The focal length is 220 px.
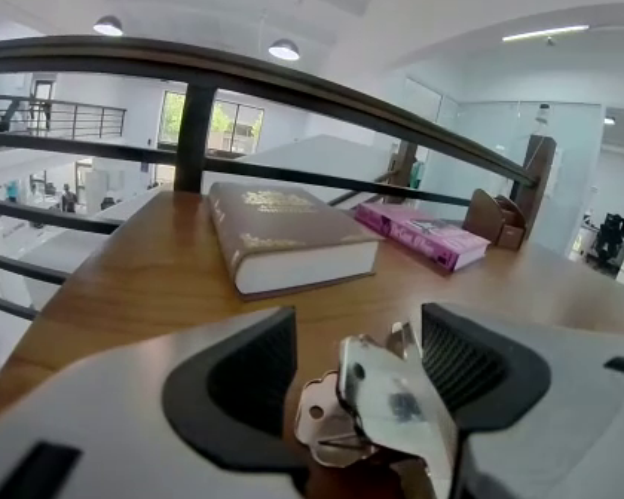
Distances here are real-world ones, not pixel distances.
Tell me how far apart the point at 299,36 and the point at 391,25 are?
9.030 ft

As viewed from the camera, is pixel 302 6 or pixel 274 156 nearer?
pixel 274 156

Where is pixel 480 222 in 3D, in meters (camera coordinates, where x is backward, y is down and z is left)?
(-0.491, -0.058, -0.449)

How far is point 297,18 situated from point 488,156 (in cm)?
486.9

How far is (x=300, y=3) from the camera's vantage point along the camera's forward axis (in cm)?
256.1

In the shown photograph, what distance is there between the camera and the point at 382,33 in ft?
7.152

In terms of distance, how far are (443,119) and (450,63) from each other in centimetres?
108.4

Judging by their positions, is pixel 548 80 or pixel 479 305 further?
pixel 548 80

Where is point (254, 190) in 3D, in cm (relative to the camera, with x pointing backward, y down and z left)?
(-33.2, -8.6, 8.8)

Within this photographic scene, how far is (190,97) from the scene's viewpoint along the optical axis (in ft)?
1.274

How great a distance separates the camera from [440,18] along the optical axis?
1235mm

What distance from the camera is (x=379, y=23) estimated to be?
2.203 metres

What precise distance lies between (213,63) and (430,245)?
1.788 ft

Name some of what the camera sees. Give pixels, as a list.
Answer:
- metal clip (384, 406)

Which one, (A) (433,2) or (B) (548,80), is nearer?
(A) (433,2)

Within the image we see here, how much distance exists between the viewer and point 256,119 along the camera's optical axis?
19.904ft

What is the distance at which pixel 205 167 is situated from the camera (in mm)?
478

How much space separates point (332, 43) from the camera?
3.757 m
